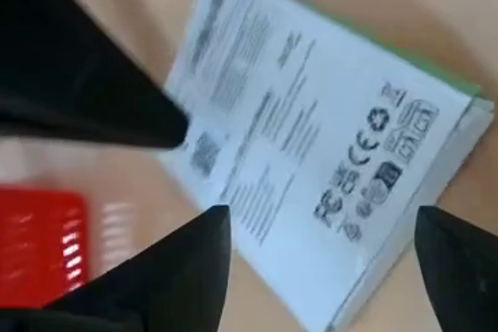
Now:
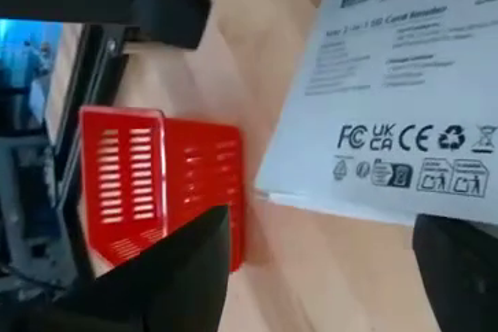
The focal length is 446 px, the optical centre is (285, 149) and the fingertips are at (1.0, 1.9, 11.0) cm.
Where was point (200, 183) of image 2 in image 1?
[37, 254]
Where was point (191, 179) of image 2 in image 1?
[25, 249]
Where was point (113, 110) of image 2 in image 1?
out of view
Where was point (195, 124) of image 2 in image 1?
[41, 192]
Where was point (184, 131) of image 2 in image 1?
[26, 198]
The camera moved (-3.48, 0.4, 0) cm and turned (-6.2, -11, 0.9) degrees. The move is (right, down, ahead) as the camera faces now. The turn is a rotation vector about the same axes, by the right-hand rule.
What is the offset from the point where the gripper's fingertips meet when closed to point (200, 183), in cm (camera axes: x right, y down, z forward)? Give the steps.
In image 1: (37, 254)
Lens distortion: small
Without the rotation = (37, 254) rotated by (6.2, 11, -0.9) degrees = (144, 201)
Disparity in x = 144 - 200 = -56 px
Pixels from centre = 144 - 285 = -141 px
Depth = (focal length * move right - pixels from centre * move ahead) / disparity = (446 * (-3.48) - (-141) * 0) / (-56) = (-1552.08 - 0) / (-56) = -1552.08 / (-56) = 27.7 cm
Right of the camera = (x - centre x) * depth / focal length = (200 - 285) * 27.7 / 446 = -5.3 cm
Down from the camera = (y - centre y) * depth / focal length = (183 - 149) * 27.7 / 446 = 2.1 cm
From the fingertips = (right, down, depth) - fingertips = (-5.3, 2.1, 27.7) - (1.0, 1.9, 11.0) = (-6.3, 0.2, 16.7) cm
Is that point where the fingertips would close? no
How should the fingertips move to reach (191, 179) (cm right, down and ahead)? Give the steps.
In image 1: (25, 249)
Lens distortion: small
Without the rotation = (25, 249) rotated by (6.2, 11, -0.9) degrees = (134, 196)
Disparity in x = 134 - 191 = -57 px
Pixels from centre = 134 - 285 = -151 px
Depth = (focal length * move right - pixels from centre * move ahead) / disparity = (446 * (-3.48) - (-151) * 0) / (-57) = (-1552.08 - 0) / (-57) = -1552.08 / (-57) = 27.2 cm
Right of the camera = (x - centre x) * depth / focal length = (191 - 285) * 27.2 / 446 = -5.7 cm
Down from the camera = (y - centre y) * depth / focal length = (179 - 149) * 27.2 / 446 = 1.8 cm
From the fingertips = (right, down, depth) - fingertips = (-5.7, 1.8, 27.2) - (1.0, 1.9, 11.0) = (-6.7, -0.1, 16.2) cm
Is that point where the fingertips would close? no
